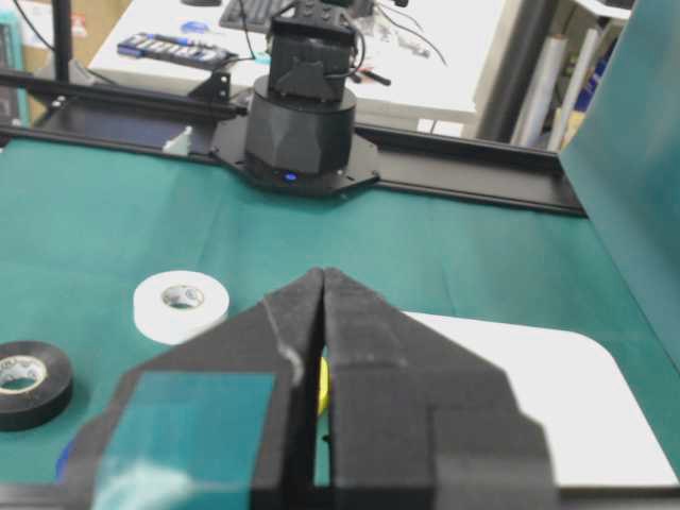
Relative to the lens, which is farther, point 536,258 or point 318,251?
point 536,258

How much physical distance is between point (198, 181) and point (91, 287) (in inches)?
8.79

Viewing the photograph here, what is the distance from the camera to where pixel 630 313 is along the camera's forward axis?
68.3 centimetres

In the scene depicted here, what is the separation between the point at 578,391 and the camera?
544mm

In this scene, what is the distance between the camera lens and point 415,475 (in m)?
0.08

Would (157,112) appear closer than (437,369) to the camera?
No

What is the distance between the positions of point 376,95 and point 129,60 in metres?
0.39

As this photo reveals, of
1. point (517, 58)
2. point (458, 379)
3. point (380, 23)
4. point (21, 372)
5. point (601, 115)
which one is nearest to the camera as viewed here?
point (458, 379)

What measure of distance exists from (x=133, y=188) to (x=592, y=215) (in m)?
0.53

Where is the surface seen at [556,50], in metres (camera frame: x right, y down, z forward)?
(0.702, -0.683, 2.199)

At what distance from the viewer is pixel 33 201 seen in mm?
673

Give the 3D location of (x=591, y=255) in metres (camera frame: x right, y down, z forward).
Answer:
(0.285, -0.010, 0.771)

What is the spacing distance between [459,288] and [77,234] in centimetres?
36.4

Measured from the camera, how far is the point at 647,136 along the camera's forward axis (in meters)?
0.73

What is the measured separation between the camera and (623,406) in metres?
0.53

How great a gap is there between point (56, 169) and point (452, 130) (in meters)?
0.67

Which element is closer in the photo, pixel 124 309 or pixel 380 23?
pixel 124 309

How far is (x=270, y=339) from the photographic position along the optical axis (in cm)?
10.5

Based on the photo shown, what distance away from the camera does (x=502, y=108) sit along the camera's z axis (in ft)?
7.42

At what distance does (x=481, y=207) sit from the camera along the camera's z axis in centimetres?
82.6

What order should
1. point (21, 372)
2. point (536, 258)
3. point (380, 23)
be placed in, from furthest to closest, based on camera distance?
point (380, 23), point (536, 258), point (21, 372)

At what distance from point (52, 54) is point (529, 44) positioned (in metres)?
1.64

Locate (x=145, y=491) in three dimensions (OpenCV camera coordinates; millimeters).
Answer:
(-22, 26, 78)
